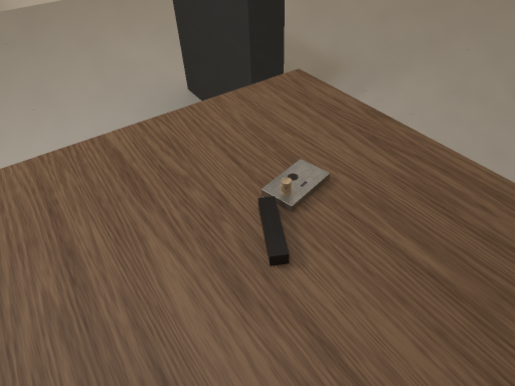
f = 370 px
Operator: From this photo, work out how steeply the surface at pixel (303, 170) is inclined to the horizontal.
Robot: 1°
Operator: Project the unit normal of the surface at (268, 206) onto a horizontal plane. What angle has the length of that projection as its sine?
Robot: 0°
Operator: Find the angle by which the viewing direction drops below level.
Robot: 42°
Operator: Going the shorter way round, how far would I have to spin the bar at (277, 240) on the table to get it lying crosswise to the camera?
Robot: 82°
